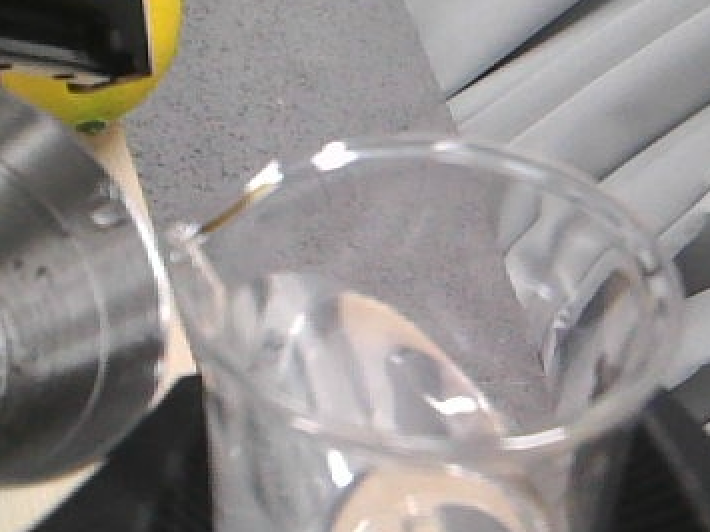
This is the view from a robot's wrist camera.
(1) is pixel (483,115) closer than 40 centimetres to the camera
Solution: no
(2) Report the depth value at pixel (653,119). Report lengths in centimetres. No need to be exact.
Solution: About 57 centimetres from the camera.
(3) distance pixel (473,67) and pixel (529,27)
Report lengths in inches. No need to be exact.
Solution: Somewhere around 2 inches.
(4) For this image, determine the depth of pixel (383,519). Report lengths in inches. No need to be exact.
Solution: Pixel (383,519) sits about 4 inches away.
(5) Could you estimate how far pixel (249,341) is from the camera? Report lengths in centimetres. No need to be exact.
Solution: The camera is 12 centimetres from pixel (249,341).
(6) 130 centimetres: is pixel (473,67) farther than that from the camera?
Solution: no
